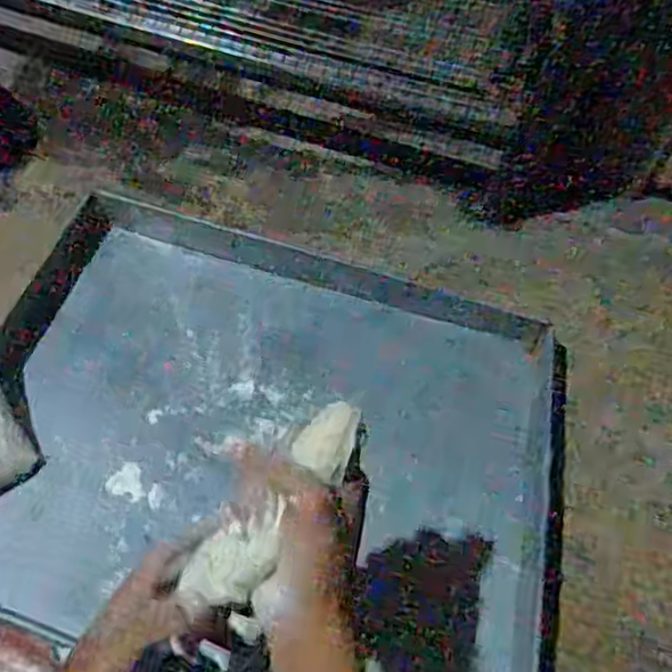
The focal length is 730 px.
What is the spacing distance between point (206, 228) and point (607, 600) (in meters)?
0.501

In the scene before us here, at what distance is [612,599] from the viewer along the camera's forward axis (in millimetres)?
637

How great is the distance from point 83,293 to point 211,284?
13.5cm

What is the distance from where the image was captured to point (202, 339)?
756 mm

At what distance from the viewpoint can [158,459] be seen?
68.5 cm

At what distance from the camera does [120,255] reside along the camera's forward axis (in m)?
0.769

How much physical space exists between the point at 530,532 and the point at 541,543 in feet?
0.040

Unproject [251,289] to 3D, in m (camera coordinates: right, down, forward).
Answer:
(-0.094, -0.051, 0.781)

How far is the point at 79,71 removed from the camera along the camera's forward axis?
2.530 feet

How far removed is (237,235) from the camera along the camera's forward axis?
31.41 inches

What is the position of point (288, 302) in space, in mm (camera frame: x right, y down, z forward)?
(-53, -38, 774)

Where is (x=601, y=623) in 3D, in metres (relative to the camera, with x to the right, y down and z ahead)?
(0.198, 0.215, 0.634)

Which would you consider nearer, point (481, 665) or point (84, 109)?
point (481, 665)

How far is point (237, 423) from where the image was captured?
0.715m

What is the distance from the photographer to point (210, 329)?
2.499ft

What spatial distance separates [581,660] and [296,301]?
38.7 centimetres

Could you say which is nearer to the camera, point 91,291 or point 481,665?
point 481,665

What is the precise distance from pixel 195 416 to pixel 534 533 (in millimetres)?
313

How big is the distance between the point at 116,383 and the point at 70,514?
12.7 cm

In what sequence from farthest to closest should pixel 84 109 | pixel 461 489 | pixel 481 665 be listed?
pixel 84 109 > pixel 461 489 > pixel 481 665

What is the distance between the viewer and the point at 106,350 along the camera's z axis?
2.369 feet

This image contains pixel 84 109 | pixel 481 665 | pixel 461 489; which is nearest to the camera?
pixel 481 665
